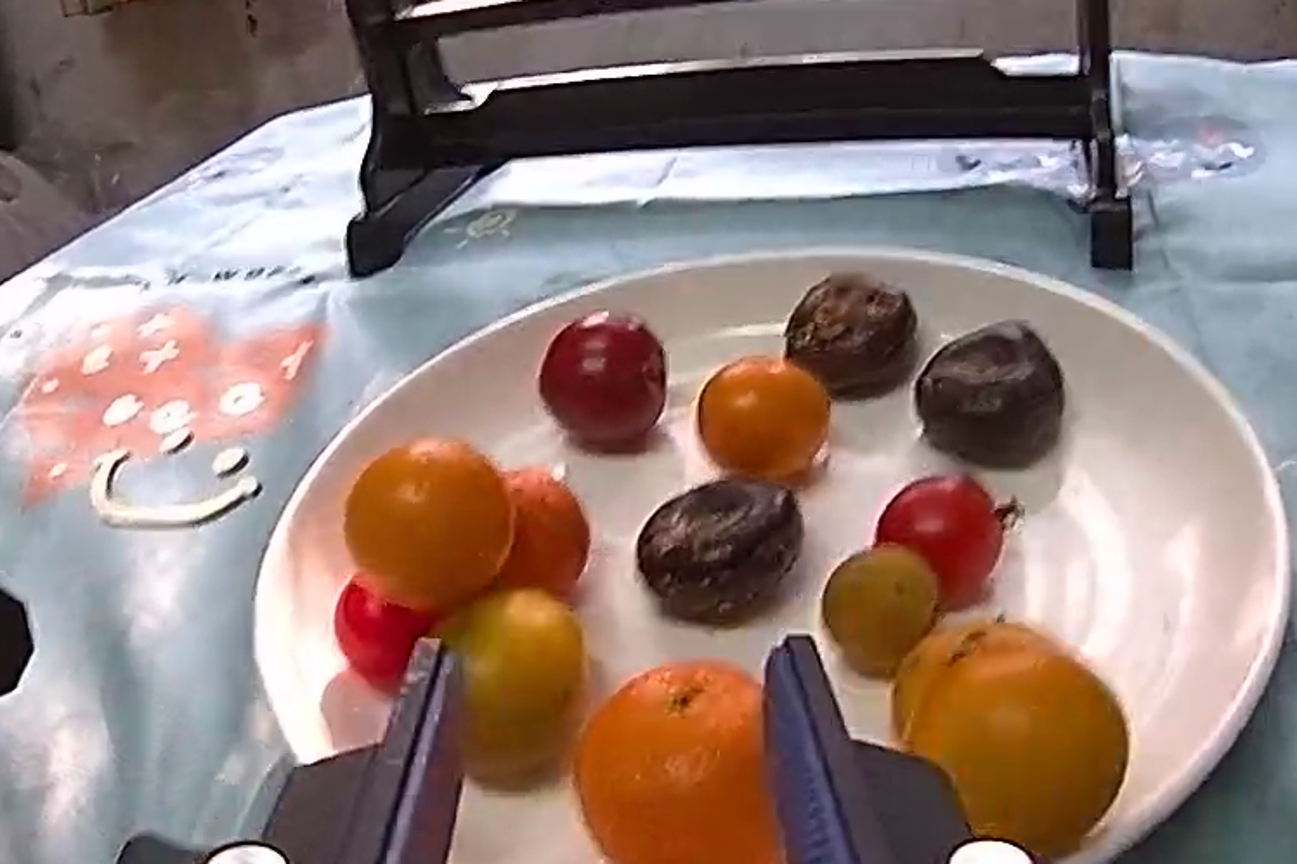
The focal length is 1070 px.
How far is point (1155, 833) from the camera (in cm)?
18.4
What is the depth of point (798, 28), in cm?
105.6
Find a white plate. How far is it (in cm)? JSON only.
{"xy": [1152, 549], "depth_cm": 24.6}
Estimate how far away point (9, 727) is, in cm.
26.9
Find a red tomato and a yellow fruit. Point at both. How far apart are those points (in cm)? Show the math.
Red tomato: pixel (940, 516), depth: about 24.0 cm
Yellow fruit: pixel (515, 642), depth: about 21.9 cm
Difference in the image plane: about 9.9 cm
Depth difference = 24.0 - 21.9 = 2.1 cm
Total distance = sqrt(difference in the image plane^2 + depth difference^2) = sqrt(9.9^2 + 2.1^2) = 10.1 cm
